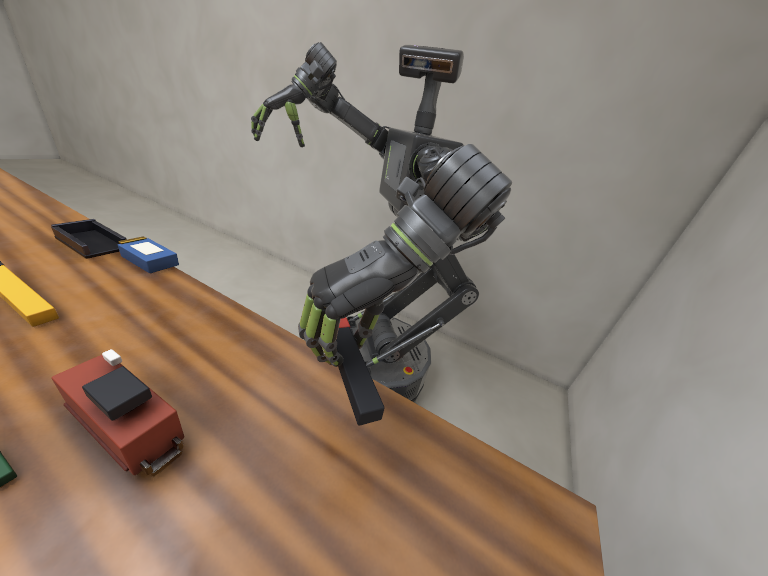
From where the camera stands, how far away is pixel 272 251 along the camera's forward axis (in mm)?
2557

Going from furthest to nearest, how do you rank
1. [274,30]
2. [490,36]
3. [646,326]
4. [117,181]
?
[117,181] > [274,30] > [490,36] > [646,326]

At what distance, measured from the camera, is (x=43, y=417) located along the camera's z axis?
328 mm

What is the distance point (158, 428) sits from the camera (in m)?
0.29

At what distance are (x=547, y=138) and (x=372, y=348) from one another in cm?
127.9

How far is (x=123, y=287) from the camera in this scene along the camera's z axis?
547 millimetres

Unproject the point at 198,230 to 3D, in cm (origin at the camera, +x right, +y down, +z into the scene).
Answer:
(-180.0, -55.8, 276.0)

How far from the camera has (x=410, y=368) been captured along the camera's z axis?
1.31 m

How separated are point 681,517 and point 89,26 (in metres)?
4.91

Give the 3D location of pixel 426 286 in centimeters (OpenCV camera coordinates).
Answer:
(21.8, -0.8, 146.1)

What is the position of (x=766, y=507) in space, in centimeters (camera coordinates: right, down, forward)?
(73.6, 42.2, 54.7)

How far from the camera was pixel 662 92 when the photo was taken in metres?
1.11

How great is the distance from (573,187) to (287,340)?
1481 millimetres

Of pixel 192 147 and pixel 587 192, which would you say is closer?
pixel 587 192

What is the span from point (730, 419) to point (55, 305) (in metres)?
1.43

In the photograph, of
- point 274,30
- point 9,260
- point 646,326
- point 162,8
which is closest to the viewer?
point 9,260

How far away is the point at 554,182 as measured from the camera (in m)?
1.38

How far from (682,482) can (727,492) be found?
12.9cm

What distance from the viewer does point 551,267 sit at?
1525 mm

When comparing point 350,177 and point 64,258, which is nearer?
point 64,258

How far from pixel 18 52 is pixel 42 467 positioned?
581.6cm

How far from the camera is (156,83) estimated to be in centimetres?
245.9
